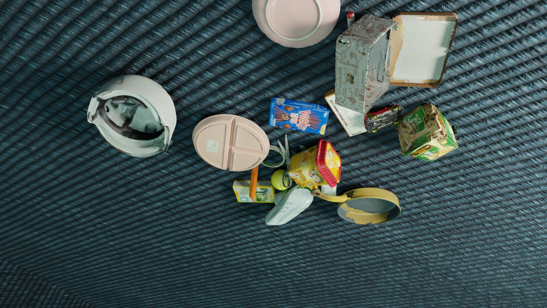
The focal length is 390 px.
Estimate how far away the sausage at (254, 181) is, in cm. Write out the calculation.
Edges: (257, 165), (253, 201)
Actual size: about 11.5 cm
Apparent size = sqrt((257 - 253)^2 + (201 - 165)^2) = 36 px
Depth = focal length * actual size / apparent size = 390 * 11.5 / 36 = 124.6 cm
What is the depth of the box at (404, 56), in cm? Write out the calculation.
Edges: (335, 61), (446, 61)
Actual size: about 24.4 cm
Apparent size = 446 - 335 = 111 px
Depth = focal length * actual size / apparent size = 390 * 24.4 / 111 = 85.7 cm
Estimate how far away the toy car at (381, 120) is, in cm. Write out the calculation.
Edges: (364, 125), (404, 112)
Actual size: about 10.7 cm
Apparent size = sqrt((404 - 364)^2 + (125 - 112)^2) = 42 px
Depth = focal length * actual size / apparent size = 390 * 10.7 / 42 = 99.4 cm
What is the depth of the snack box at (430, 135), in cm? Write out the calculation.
Edges: (402, 154), (452, 127)
Actual size: about 14.5 cm
Apparent size = sqrt((452 - 402)^2 + (154 - 127)^2) = 57 px
Depth = focal length * actual size / apparent size = 390 * 14.5 / 57 = 99.2 cm
